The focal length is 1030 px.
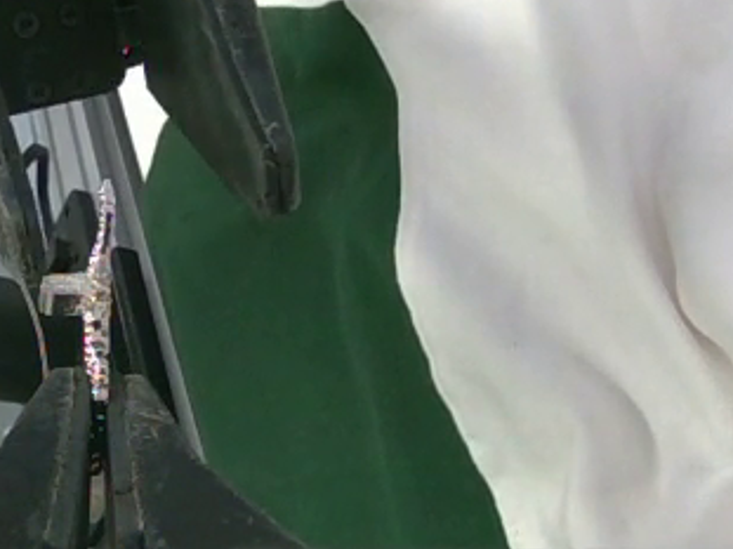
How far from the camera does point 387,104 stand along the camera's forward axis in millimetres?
344

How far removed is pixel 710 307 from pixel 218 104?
0.418 feet

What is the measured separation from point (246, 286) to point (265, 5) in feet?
0.41

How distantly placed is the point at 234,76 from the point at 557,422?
5.55 inches

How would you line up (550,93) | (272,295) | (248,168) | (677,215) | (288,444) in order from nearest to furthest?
(248,168) < (677,215) < (550,93) < (288,444) < (272,295)

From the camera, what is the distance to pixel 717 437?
0.23 meters

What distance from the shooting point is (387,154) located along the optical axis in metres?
0.34

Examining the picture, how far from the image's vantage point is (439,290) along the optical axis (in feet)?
0.98

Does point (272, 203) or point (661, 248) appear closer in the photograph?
point (272, 203)

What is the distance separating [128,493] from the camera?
0.303 feet

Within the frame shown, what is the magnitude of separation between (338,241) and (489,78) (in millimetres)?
76

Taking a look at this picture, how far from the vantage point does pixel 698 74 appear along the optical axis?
25.7cm

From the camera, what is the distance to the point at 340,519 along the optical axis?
325 mm

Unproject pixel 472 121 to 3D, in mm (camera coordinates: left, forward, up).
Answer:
(-29, 310, 44)

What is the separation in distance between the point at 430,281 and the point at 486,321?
0.074ft

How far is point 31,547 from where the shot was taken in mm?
77

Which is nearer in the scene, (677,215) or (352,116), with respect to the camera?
(677,215)

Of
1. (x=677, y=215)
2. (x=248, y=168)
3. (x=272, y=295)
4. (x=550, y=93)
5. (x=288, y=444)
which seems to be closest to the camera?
(x=248, y=168)

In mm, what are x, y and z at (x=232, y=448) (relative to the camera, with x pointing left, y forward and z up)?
(51, 389, -66)

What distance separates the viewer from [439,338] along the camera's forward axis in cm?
29.4

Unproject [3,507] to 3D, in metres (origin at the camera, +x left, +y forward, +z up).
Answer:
(0.031, 0.085, -0.021)

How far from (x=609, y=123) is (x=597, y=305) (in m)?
0.05

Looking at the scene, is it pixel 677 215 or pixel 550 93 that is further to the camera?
pixel 550 93
